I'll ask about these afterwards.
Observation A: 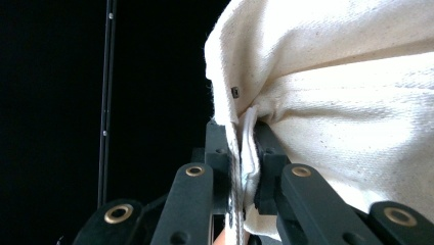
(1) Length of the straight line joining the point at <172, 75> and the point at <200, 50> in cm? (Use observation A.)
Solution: They're about 19.2 centimeters apart.
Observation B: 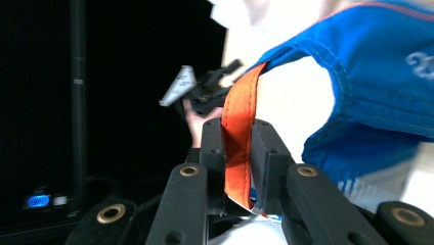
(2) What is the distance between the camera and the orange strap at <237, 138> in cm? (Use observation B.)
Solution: 11.1 centimeters.
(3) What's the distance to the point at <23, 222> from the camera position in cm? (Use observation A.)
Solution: It's roughly 100.9 centimeters from the lens.
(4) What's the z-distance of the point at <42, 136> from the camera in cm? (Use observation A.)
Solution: The depth is 95.5 centimeters.
